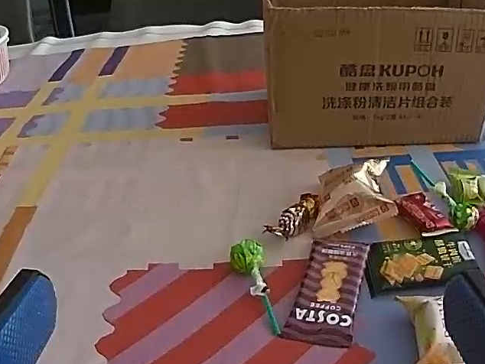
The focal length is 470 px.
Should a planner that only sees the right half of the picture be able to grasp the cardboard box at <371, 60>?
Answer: yes
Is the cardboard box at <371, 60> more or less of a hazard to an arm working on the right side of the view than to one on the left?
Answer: more
